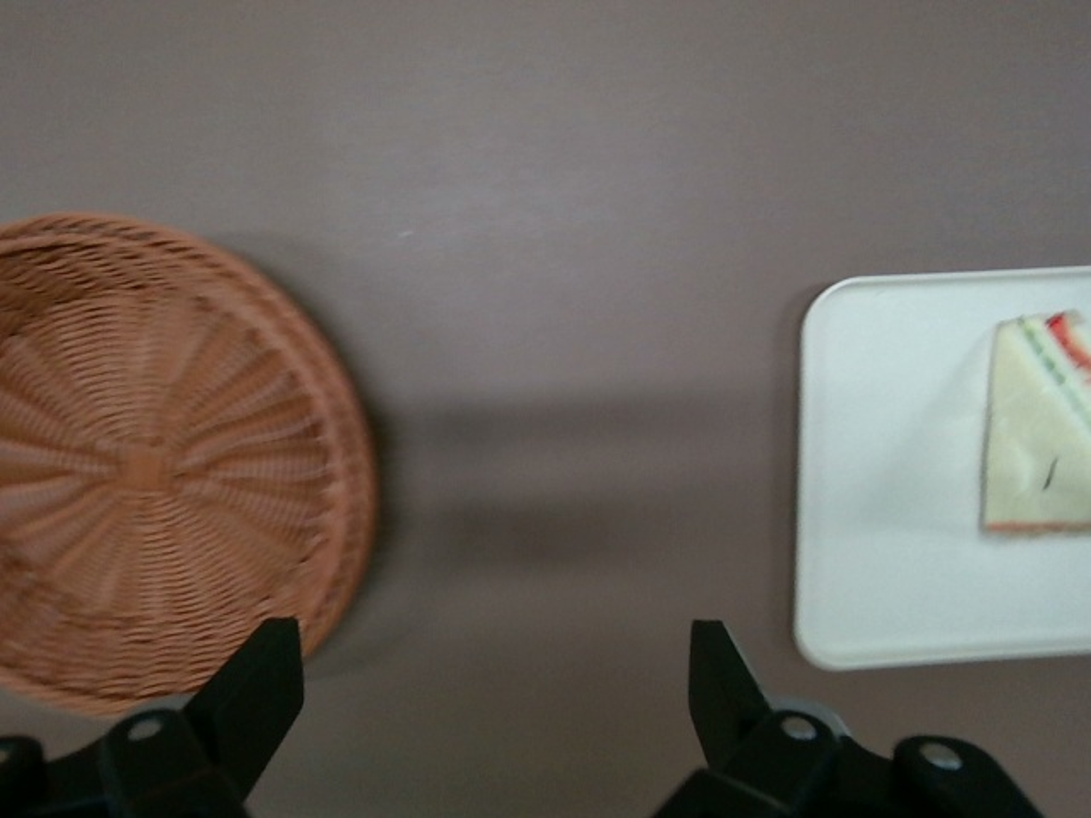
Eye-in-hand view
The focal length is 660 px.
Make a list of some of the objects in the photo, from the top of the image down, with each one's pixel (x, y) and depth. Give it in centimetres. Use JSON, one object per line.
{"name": "round wicker basket", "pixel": [186, 462], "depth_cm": 40.3}
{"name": "sandwich", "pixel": [1037, 462], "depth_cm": 42.2}
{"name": "white rectangular tray", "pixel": [897, 566], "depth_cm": 44.9}

